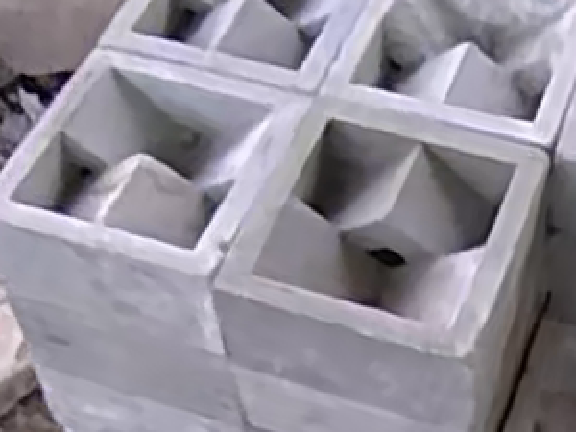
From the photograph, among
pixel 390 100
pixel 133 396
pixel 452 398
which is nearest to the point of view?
pixel 452 398

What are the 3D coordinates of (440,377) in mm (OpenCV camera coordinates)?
(107, 113, 929)

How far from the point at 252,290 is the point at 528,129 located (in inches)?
9.79

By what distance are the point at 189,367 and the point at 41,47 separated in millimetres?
920

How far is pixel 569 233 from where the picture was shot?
1.098m

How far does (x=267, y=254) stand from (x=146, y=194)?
12.2cm

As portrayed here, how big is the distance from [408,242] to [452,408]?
144mm

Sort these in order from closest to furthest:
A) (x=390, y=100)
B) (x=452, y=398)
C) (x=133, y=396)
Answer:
(x=452, y=398) < (x=390, y=100) < (x=133, y=396)

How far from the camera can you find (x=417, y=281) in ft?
3.299

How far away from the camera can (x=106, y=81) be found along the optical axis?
43.61 inches

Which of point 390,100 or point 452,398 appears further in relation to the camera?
point 390,100

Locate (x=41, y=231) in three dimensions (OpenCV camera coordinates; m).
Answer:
(-0.181, 0.011, 1.016)

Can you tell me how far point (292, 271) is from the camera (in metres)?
0.970

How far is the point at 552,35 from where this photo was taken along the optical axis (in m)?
1.086

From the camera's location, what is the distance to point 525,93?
1082 mm

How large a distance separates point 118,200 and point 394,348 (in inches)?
9.72

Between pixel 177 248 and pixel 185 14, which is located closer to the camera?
pixel 177 248

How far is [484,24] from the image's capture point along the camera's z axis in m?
1.161

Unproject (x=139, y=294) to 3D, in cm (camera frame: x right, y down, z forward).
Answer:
(-11.3, 6.0, 104.0)

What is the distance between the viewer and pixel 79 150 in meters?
1.082

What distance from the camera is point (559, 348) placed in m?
1.139

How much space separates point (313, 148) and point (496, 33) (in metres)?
0.231

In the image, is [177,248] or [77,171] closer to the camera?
[177,248]
